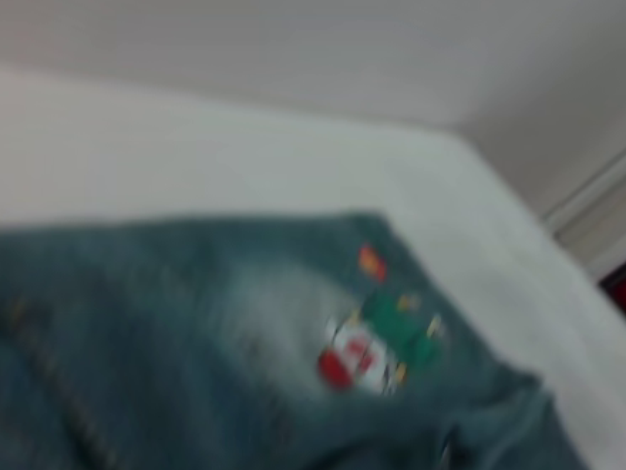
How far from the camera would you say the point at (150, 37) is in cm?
Roughly 53.1cm from the viewpoint.

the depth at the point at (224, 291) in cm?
The depth is 46.3cm.

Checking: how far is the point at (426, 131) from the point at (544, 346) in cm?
The distance is about 28.1cm.

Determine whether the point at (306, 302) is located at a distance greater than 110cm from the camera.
No.

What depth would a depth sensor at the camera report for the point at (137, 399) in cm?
Estimated at 36.6cm.

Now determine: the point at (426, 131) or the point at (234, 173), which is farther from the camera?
The point at (426, 131) is more distant.

